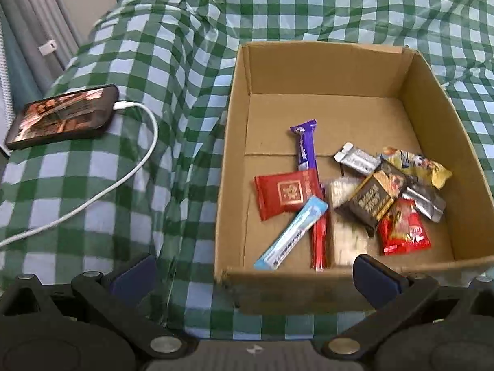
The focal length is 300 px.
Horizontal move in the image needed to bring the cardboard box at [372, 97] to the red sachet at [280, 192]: left.
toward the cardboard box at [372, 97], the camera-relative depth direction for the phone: farther
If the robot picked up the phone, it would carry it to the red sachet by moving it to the right in the frame.
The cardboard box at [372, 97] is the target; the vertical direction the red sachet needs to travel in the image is up.
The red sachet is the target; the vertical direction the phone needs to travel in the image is down.
